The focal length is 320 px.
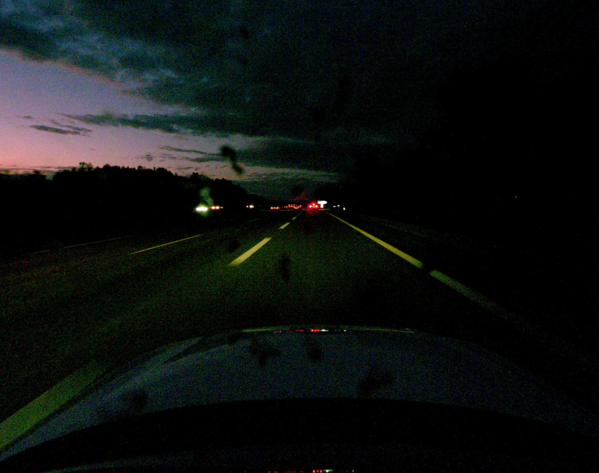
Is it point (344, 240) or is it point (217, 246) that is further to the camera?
point (344, 240)

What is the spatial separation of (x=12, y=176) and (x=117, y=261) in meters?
88.1

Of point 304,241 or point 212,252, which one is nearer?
point 212,252

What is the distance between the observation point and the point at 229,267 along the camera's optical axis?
26.5 feet

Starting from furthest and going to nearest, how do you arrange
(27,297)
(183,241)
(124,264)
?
1. (183,241)
2. (124,264)
3. (27,297)

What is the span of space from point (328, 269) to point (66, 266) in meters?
6.87

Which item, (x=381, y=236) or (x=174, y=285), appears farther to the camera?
(x=381, y=236)

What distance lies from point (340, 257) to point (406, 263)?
73.1 inches

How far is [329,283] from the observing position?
6.17 metres

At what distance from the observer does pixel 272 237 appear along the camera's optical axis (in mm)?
14723

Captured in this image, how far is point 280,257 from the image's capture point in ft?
30.4

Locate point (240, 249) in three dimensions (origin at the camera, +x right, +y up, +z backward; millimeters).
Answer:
(-2021, -421, -11196)

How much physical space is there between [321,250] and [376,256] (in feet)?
6.38

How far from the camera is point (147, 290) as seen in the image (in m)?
6.06

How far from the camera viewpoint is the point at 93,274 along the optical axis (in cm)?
754

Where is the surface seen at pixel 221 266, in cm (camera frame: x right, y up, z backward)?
(-192, -71, -812)

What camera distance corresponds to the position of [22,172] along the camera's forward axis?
221 feet

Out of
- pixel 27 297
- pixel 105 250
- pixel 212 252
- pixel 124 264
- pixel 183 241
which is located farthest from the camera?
pixel 183 241

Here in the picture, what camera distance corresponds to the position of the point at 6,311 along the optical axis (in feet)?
16.7

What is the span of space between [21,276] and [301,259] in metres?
6.48

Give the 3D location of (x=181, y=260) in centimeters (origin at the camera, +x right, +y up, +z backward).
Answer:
(-323, -65, -907)

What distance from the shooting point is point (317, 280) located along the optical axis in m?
6.46

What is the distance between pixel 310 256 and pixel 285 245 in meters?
2.73
